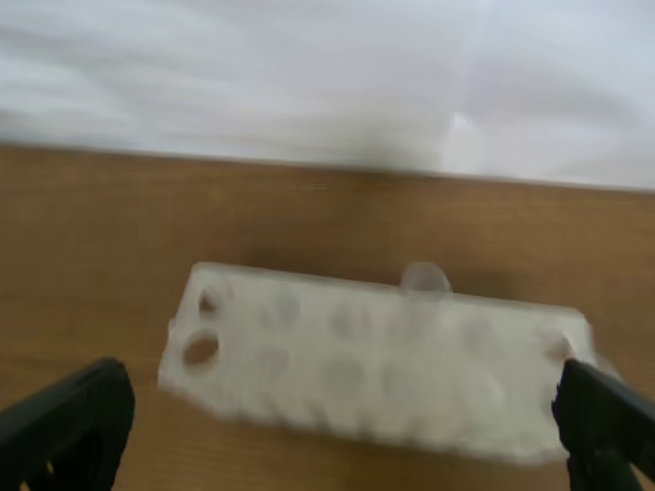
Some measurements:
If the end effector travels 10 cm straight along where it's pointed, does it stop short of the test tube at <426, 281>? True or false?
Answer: True.
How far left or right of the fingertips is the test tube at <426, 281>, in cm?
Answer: Right by 4.4 cm.
